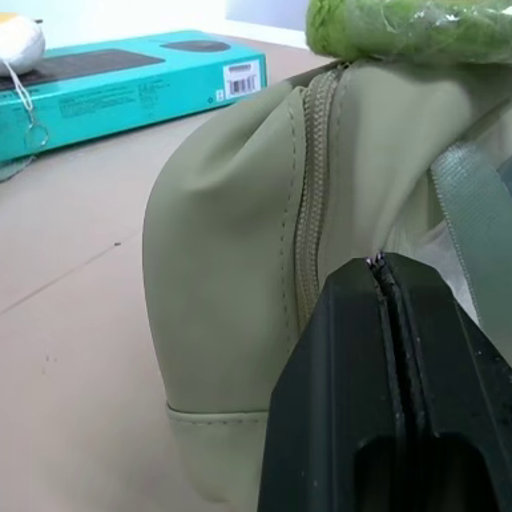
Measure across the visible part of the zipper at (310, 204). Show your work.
Physical span ~ 6.1 cm
Edge pixels: (297, 315), (326, 72)
Apparent span = sqrt((326 - 297)**2 + (315 - 72)**2) = 245 px
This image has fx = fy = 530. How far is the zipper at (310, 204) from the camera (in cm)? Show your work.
Distance = focal length * physical span / apparent span = 530 * 6.1 / 245 = 13.2 cm
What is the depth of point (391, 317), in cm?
7.5
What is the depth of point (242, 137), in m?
0.129
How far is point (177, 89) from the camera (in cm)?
49.8
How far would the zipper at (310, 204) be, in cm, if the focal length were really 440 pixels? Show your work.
Distance = focal length * physical span / apparent span = 440 * 6.1 / 245 = 11.0 cm
